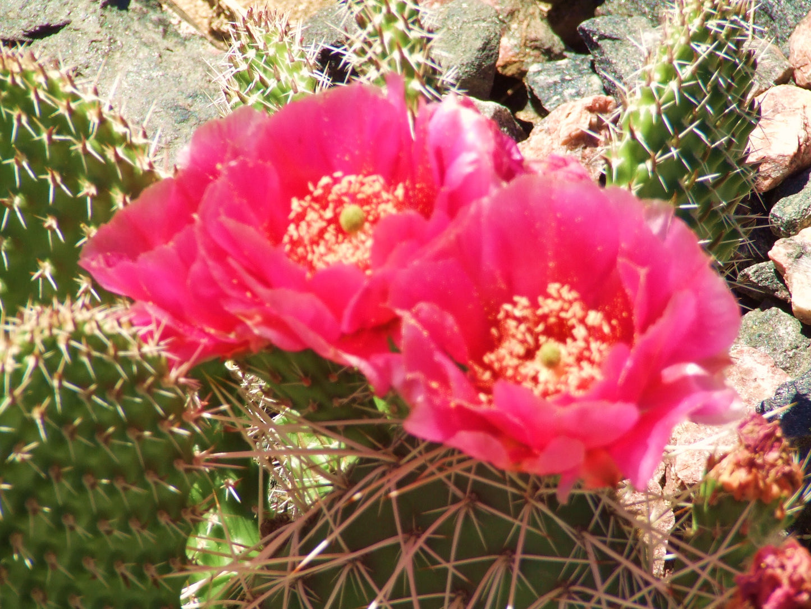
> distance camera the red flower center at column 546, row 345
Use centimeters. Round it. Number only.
23
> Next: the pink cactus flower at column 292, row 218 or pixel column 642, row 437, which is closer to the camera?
pixel column 642, row 437
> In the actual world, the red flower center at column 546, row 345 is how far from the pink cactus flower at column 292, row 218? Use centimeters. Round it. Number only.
6
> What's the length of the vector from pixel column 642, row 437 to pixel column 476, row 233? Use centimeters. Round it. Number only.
5
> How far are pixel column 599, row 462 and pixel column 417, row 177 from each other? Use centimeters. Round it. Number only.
7
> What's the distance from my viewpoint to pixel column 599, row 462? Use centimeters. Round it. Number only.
21
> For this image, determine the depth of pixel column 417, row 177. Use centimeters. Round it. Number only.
23
